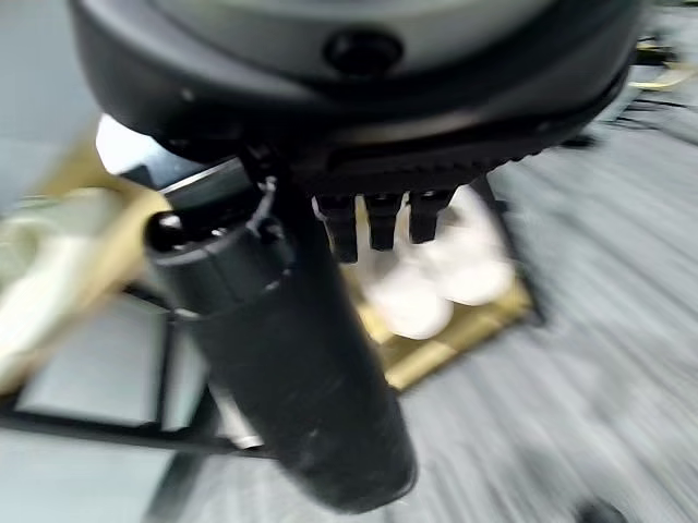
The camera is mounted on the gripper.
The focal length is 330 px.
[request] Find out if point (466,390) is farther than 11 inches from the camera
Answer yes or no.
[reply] Yes
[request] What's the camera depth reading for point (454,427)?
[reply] Depth: 25.2 inches.
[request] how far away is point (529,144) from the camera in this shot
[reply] The depth is 2.5 inches.
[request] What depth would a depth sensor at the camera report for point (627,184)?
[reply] 26.7 inches.
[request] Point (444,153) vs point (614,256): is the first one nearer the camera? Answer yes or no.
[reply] Yes
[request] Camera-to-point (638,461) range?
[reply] It's about 18.6 inches away.
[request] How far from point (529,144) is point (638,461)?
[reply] They're about 25.1 inches apart.
